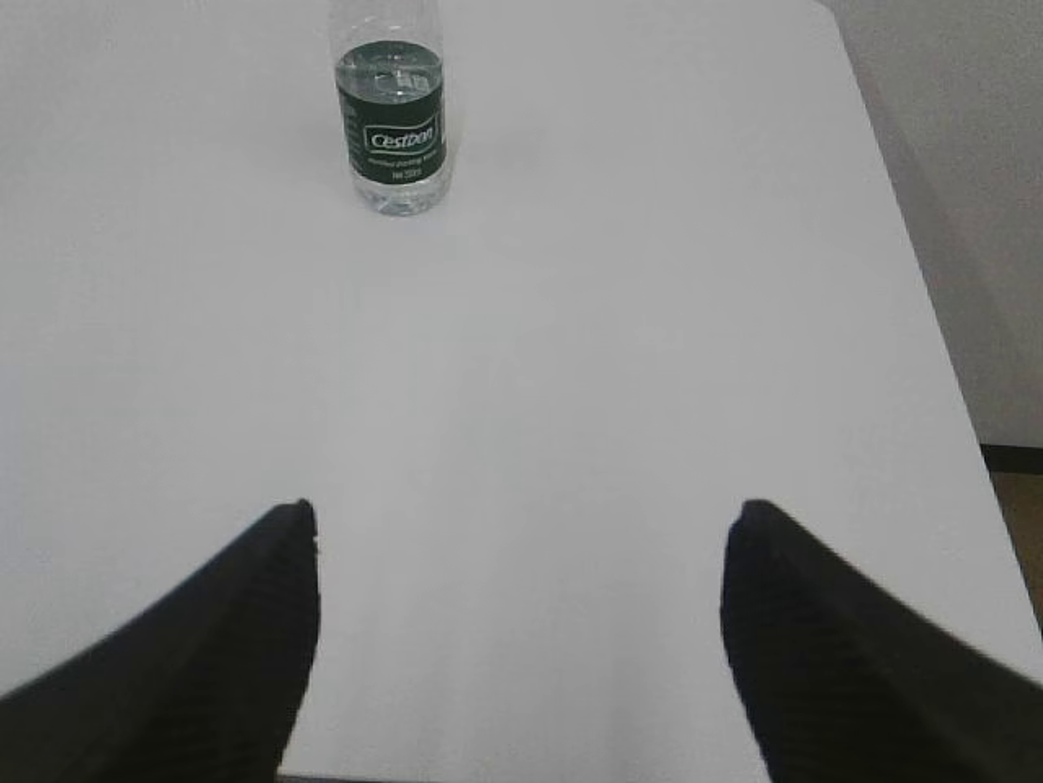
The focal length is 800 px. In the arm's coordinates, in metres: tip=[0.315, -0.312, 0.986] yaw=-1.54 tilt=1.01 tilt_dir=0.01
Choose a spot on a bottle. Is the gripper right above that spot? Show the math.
Bottle: pixel (385, 41)
Spot straight below the gripper: (490, 747)
Offset right in the picture ≈ -0.057 m
Offset up in the picture ≈ 0.309 m
Picture right, in the arm's axes = (cos(yaw), sin(yaw)) = (cos(-1.54), sin(-1.54)) = (0.031, -1.000)
Picture up, in the arm's axes = (-sin(yaw), cos(yaw)) = (1.000, 0.031)
Move = offset right × picture right + offset up × picture up = -0.057 × (0.031, -1.000) + 0.309 × (1.000, 0.031) = (0.307, 0.067) m
Goal = tip + move = (0.315, -0.312) + (0.307, 0.067) = (0.622, -0.245) m
Length of the move = √(0.307² + 0.067²) = 0.314 m
Lined up (within 0.02 m)? 0.314 ≥ 0.02, so no
